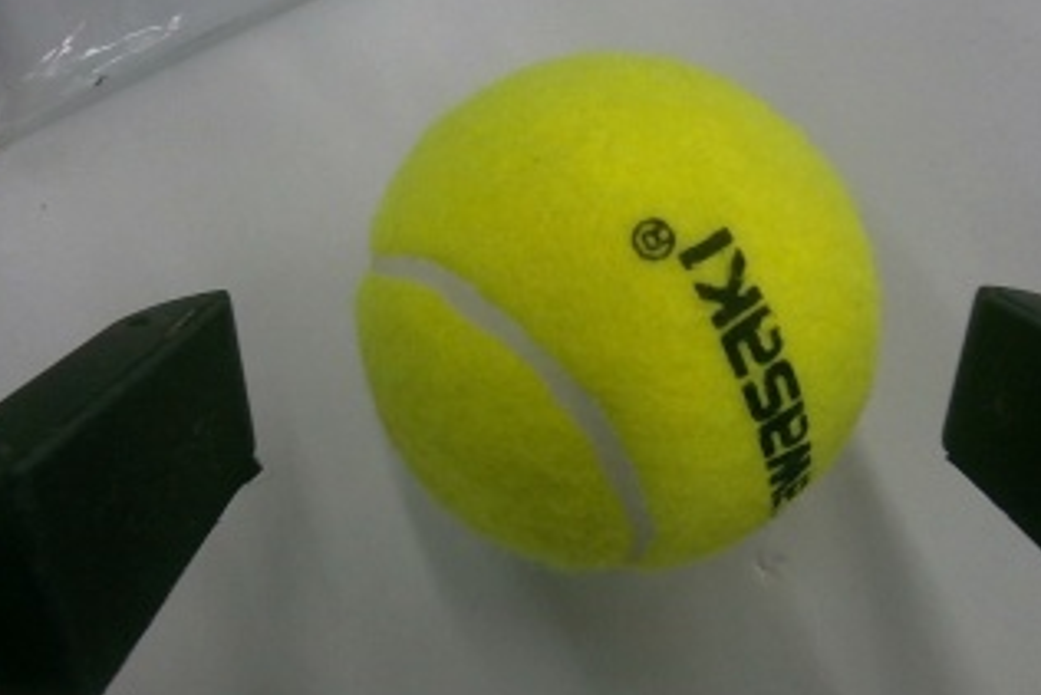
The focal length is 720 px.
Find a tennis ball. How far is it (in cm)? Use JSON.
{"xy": [614, 311], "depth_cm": 7.0}
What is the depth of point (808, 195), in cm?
7.7
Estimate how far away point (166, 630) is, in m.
0.124
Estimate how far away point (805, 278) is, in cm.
7.3
